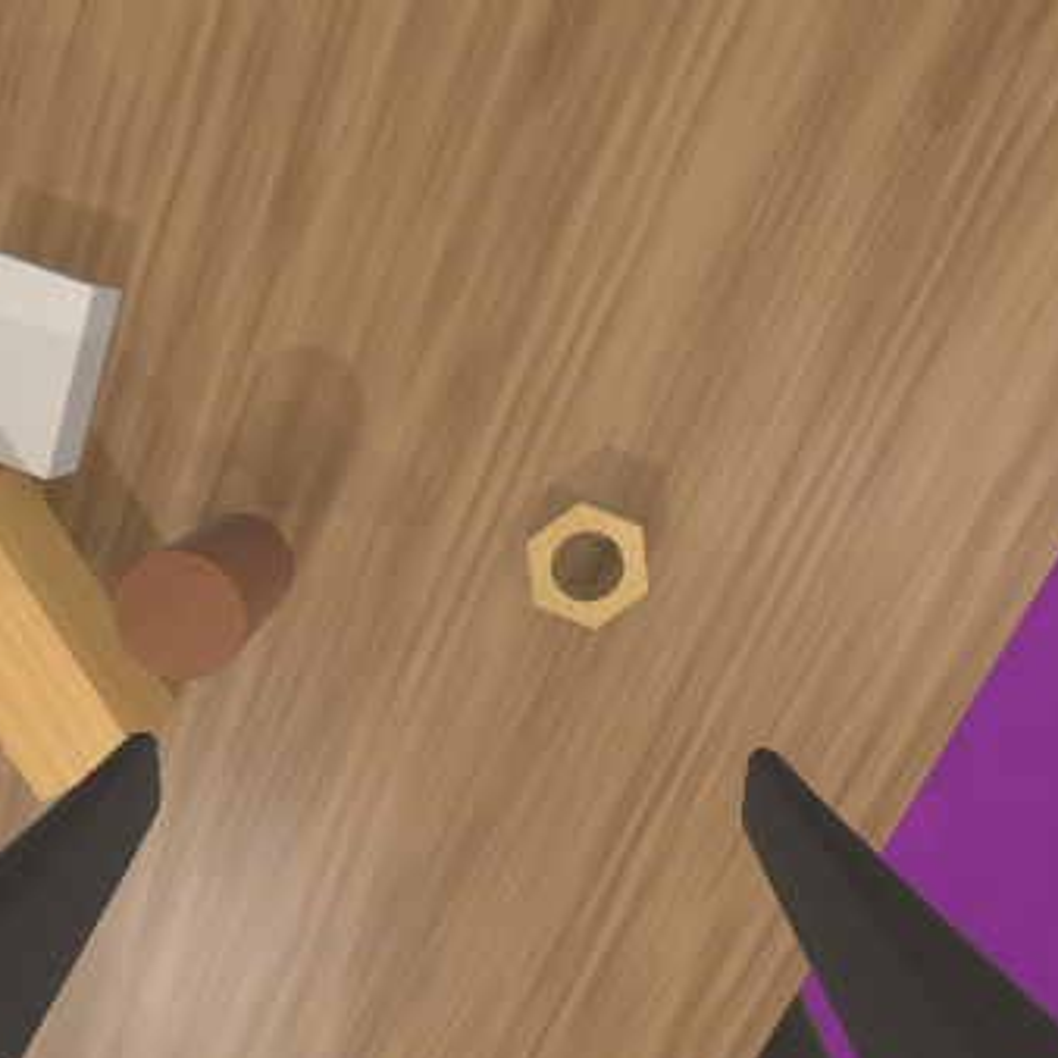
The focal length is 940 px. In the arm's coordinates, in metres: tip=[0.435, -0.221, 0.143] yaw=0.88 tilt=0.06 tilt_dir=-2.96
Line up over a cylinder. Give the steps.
Cylinder: at (201, 596)
Where the gripper would land: (477, 570)
Gap right in the image ≈ -0.066 m
Gap up in the image ≈ 0.005 m (measured parallel to the ground, though from here the point appears below the landing spot)
Image right, in the arm's axes = (cos(yaw), sin(yaw)) = (cos(0.88), sin(0.88)) = (0.637, 0.771)
Image up, in the arm's axes = (-sin(yaw), cos(yaw)) = (-0.771, 0.637)
Move = gap right × image right + gap up × image up = -0.066 × (0.637, 0.771) + 0.005 × (-0.771, 0.637) = (-0.046, -0.048) m
Goal = tip + move = (0.435, -0.221) + (-0.046, -0.048) = (0.389, -0.269) m
Distance to move = √((-0.046)² + (-0.048)²) = 0.066 m
Lined up already (within 0.02 m)? 0.066 ≥ 0.02, so no
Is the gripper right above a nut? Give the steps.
Nut: at (605, 590)
Where the gripper would land: (477, 570)
Gap right in the image ≈ 0.038 m
Gap up in the image ≈ -0.001 m
Image right, in the arm's axes = (cos(yaw), sin(yaw)) = (cos(0.88), sin(0.88)) = (0.637, 0.771)
Image up, in the arm's axes = (-sin(yaw), cos(yaw)) = (-0.771, 0.637)
Move = gap right × image right + gap up × image up = 0.038 × (0.637, 0.771) + (-0.001) × (-0.771, 0.637) = (0.025, 0.029) m
Goal = tip + move = (0.435, -0.221) + (0.025, 0.029) = (0.460, -0.192) m
Distance to move = √(0.025² + 0.029²) = 0.038 m
Lined up (within 0.02 m)? 0.038 ≥ 0.02, so no
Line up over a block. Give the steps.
Block: at (20, 624)
Where the gripper would land: (477, 570)
Gap right in the image ≈ -0.124 m
Gap up in the image ≈ -0.012 m
Image right, in the arm's axes = (cos(yaw), sin(yaw)) = (cos(0.88), sin(0.88)) = (0.637, 0.771)
Image up, in the arm's axes = (-sin(yaw), cos(yaw)) = (-0.771, 0.637)
Move = gap right × image right + gap up × image up = -0.124 × (0.637, 0.771) + (-0.012) × (-0.771, 0.637) = (-0.070, -0.103) m
Goal = tip + move = (0.435, -0.221) + (-0.070, -0.103) = (0.365, -0.324) m
Distance to move = √((-0.070)² + (-0.103)²) = 0.125 m
Lined up already (within 0.02 m)? 0.125 ≥ 0.02, so no
